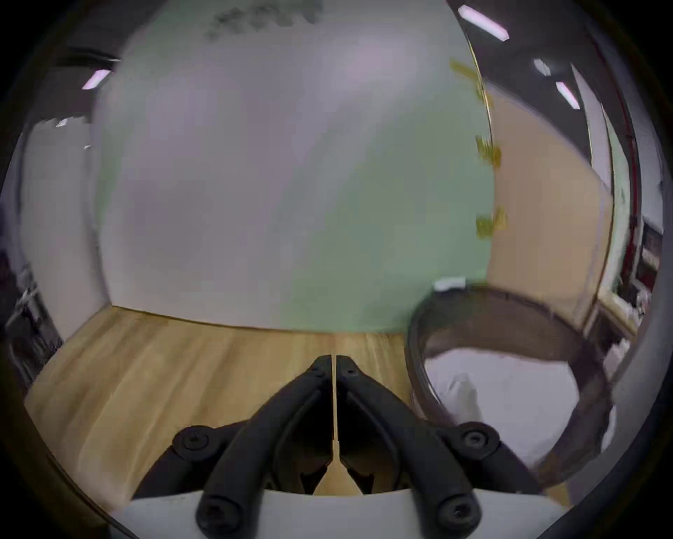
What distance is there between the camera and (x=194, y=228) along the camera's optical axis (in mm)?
359

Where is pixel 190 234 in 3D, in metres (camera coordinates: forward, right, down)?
(0.362, -0.323, -0.078)

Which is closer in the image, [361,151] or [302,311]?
[361,151]

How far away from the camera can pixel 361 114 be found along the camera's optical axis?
12.42 inches

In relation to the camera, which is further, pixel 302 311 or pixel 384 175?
pixel 302 311

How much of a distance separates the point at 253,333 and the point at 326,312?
7.27 inches

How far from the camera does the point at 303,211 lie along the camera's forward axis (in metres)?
0.364

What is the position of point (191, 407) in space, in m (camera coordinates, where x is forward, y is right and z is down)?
(0.224, -0.246, 0.232)

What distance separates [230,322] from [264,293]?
0.125 m

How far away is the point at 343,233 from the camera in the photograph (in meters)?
0.379

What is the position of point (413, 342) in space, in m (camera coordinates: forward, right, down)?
(0.226, 0.096, 0.090)

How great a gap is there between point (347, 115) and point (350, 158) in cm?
9.4

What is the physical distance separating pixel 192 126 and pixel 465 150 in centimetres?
61.9

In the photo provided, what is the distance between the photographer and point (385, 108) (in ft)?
1.023

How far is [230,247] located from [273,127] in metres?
0.260

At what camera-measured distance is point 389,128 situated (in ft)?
1.066

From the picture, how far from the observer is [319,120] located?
12.43 inches

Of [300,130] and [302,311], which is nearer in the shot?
[300,130]

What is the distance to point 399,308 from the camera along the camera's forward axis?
16.82 inches

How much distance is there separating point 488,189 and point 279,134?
48.1 centimetres

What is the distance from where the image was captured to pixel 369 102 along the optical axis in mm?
307
